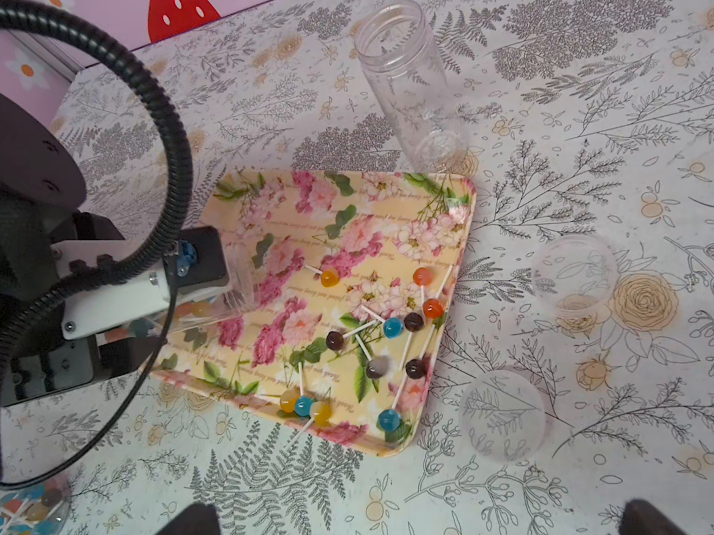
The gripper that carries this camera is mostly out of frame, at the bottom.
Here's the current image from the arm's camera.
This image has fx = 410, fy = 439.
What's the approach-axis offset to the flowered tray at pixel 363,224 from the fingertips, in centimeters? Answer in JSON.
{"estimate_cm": 29.9}
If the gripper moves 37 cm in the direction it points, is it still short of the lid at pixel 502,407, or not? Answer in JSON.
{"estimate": false}
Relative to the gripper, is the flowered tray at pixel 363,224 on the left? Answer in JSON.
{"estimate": true}
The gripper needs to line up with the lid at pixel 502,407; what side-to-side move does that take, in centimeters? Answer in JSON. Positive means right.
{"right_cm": 5.7}
